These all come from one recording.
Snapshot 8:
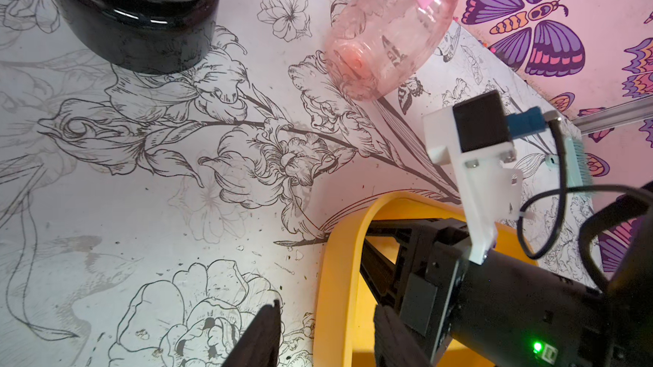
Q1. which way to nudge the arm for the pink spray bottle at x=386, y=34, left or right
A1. right

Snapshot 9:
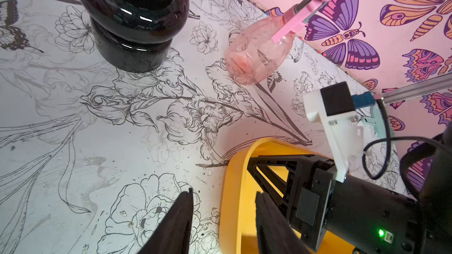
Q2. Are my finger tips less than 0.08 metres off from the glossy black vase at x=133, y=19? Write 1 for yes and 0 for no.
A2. 0

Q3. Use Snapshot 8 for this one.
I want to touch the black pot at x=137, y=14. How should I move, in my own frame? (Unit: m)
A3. left by 0.10, up by 0.10 and forward by 0.10

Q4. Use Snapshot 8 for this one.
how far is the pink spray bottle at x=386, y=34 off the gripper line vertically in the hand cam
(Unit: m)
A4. up by 0.09

